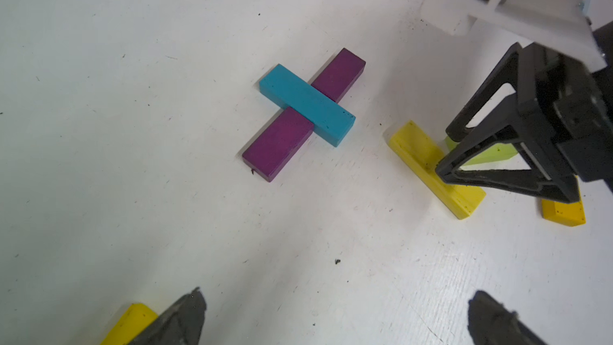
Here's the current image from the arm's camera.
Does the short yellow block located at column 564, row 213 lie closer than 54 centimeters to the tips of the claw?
yes

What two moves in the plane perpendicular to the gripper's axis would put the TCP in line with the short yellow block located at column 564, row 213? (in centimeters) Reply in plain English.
To line the gripper up with the short yellow block located at column 564, row 213 in its own frame, it should move 20.1 centimeters right and 6.4 centimeters down.

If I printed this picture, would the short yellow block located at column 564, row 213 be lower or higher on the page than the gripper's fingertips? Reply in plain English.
In the picture, the short yellow block located at column 564, row 213 appears higher than the gripper's fingertips.

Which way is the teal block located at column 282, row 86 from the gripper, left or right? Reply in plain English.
Compared with the jaws, the teal block located at column 282, row 86 is off to the left.

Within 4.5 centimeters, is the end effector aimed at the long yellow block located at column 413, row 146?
no

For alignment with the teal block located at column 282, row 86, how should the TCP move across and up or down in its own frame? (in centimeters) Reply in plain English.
The in-plane displacement from the gripper axis to the teal block located at column 282, row 86 amounts to 4.9 centimeters left and 2.6 centimeters up.

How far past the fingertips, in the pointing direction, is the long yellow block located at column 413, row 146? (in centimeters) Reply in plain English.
The forward offset of the long yellow block located at column 413, row 146 from the gripper's fingertips along the tool axis is 15.7 centimeters.

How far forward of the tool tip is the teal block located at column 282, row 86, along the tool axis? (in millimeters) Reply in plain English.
Moving straight along its axis, the tool tip reaches the level of the teal block located at column 282, row 86 after 186 millimeters.

